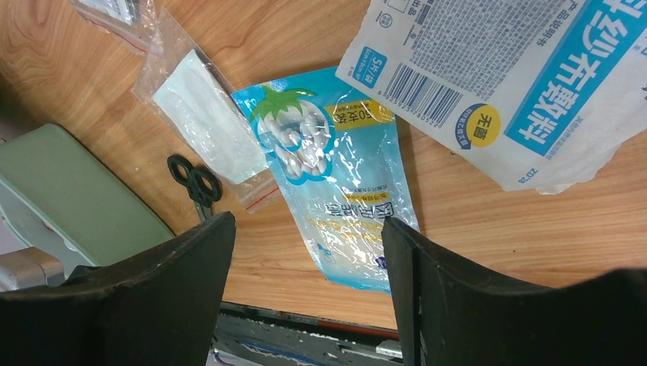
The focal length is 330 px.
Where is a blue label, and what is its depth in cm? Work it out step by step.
Pixel: (371, 62)
Opposite edges: (361, 81), (376, 52)
Size in the image = √((376 − 361)² + (81 − 52)²) = 33 px
Physical size ≈ 1.4 cm
Distance from the camera = focal length × physical size / size in the image = 330 × 1.4 / 33 = 14.0 cm
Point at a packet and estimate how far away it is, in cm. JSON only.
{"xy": [324, 130], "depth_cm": 17.4}
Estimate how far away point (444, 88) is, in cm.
12.6
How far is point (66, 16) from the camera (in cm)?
25.2
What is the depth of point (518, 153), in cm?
12.7
